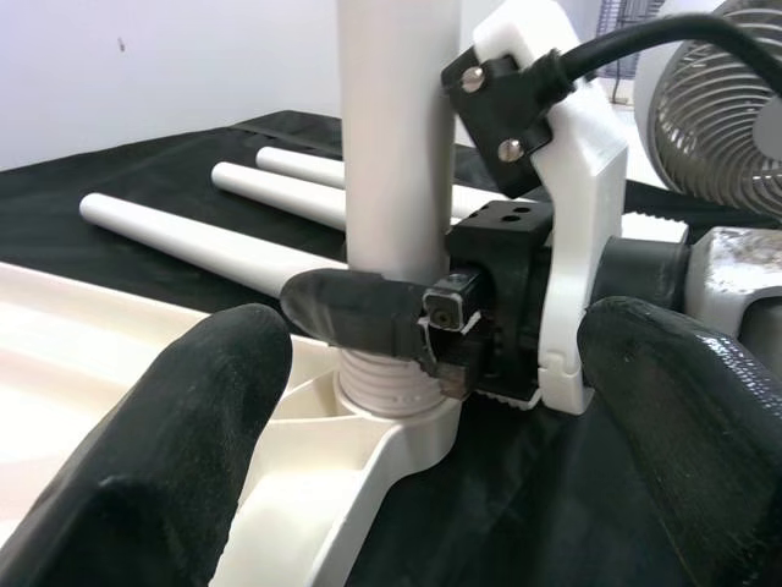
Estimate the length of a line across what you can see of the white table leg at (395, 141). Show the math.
Physical size ≈ 3.6 cm
Edges: (342, 141), (452, 141)
Size in the image = 452 − 342 = 110 px
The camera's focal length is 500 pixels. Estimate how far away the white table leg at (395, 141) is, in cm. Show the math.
Distance = focal length × physical size ÷ size in the image = 500 × 3.6 ÷ 110 = 16.4 cm
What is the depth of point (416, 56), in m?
0.146
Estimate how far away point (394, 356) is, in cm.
17.3
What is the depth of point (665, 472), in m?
0.075
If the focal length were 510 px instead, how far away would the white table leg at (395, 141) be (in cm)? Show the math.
Distance = focal length × physical size ÷ size in the image = 510 × 3.6 ÷ 110 = 16.7 cm
